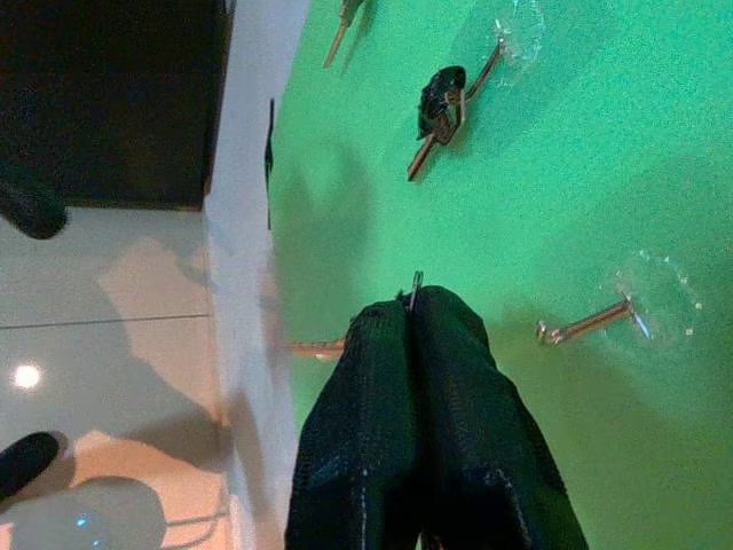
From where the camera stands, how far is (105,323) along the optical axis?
866 millimetres

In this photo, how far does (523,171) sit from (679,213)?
5.1 cm

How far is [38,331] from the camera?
835 mm

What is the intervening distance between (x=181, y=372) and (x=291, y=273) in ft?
1.914

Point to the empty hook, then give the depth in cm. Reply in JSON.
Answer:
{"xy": [581, 323], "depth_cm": 12.5}

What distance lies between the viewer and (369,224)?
0.819ft

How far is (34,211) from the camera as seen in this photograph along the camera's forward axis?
15.7 cm

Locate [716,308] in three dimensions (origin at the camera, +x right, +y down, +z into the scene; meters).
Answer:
(0.076, 0.008, 0.098)

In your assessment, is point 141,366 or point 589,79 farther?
point 141,366

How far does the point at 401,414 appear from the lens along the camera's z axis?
64 mm

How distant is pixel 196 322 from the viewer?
35.65 inches

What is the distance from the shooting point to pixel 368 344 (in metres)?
0.076

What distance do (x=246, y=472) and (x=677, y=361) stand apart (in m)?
0.647

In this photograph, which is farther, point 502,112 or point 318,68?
point 318,68

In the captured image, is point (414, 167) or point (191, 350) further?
point (191, 350)

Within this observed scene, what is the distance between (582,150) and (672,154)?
0.025m

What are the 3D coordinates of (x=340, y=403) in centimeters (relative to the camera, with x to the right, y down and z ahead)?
(-0.4, 1.9, 6.8)

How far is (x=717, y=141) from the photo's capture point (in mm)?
96
